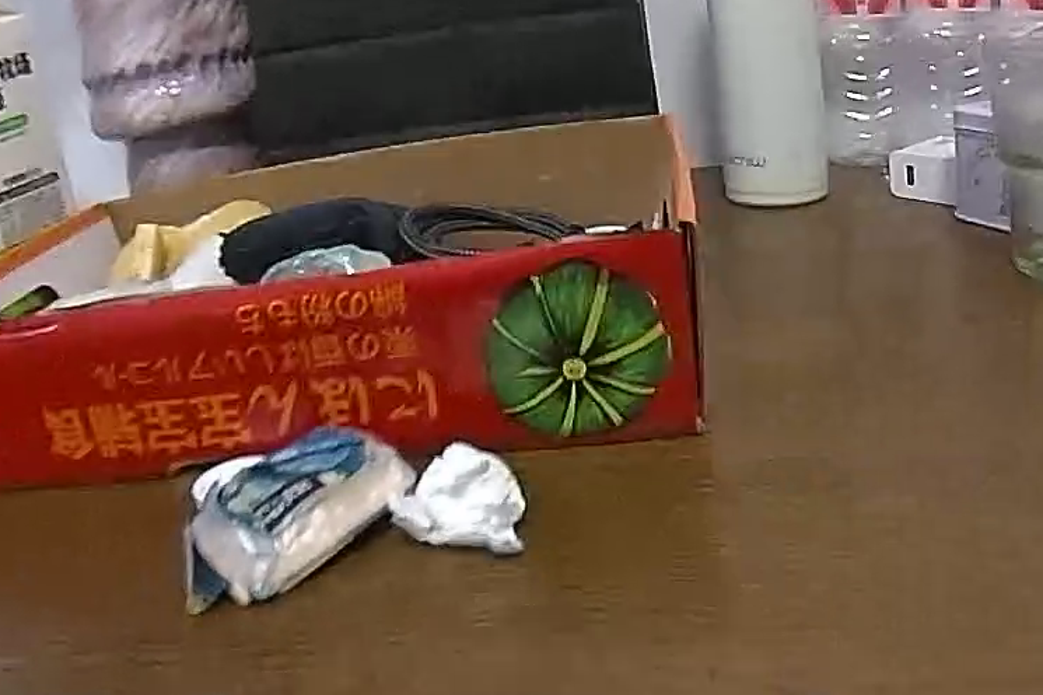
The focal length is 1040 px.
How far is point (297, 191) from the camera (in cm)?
53.8
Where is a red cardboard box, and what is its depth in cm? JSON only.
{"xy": [294, 374], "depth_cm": 33.9}
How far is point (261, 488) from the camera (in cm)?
30.6
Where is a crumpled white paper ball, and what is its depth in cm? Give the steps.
Position in the image: (465, 500)
Endpoints: (407, 489), (526, 505)
Size in the image = √((526 − 407)² + (505 − 489)²) = 120 px
True size ≈ 3.5 cm
Depth = focal length × true size / size in the image = 1040 × 3.5 / 120 = 30.3 cm
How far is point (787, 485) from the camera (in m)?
0.30
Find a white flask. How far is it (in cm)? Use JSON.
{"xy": [763, 24], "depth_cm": 53.9}
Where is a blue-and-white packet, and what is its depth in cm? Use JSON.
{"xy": [294, 514], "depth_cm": 29.7}
